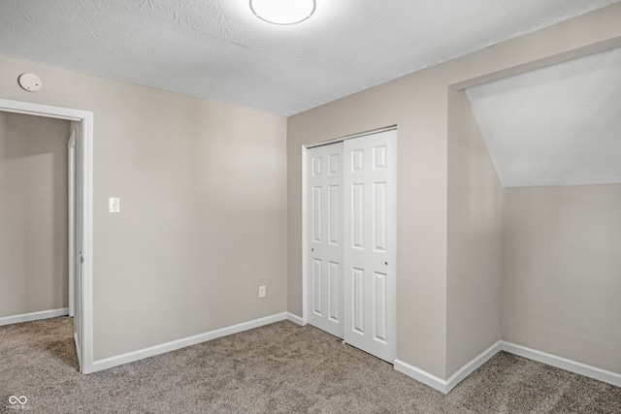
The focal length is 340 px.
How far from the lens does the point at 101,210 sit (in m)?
2.72

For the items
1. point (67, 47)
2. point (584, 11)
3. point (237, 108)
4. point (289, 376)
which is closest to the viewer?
point (584, 11)

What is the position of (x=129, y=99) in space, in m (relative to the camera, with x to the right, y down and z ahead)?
(-1.54, -0.91, 2.85)

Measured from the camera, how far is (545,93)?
2.26 metres

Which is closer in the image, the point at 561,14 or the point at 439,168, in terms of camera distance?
the point at 561,14

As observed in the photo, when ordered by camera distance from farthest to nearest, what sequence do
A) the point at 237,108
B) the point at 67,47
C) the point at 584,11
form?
the point at 237,108 > the point at 67,47 > the point at 584,11

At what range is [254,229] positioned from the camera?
3.66 metres

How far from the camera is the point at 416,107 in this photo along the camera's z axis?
2.59 metres

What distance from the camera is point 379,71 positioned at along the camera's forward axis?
2.56 meters

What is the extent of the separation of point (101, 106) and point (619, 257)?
4.20 metres

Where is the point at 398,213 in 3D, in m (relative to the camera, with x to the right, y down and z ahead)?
(0.71, 0.05, 2.71)

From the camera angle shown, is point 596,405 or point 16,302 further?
point 16,302

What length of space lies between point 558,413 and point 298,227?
261cm

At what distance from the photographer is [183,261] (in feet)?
10.4

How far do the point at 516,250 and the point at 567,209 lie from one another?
522mm

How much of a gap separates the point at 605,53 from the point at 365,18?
140cm

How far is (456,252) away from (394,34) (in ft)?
5.17

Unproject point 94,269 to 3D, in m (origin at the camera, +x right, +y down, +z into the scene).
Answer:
(-1.74, 0.50, 2.70)

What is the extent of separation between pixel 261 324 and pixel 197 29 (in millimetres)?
2905

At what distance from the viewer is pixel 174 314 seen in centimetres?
311

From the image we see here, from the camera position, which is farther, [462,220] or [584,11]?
[462,220]

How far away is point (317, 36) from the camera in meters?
2.03

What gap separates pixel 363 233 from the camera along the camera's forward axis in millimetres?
3059
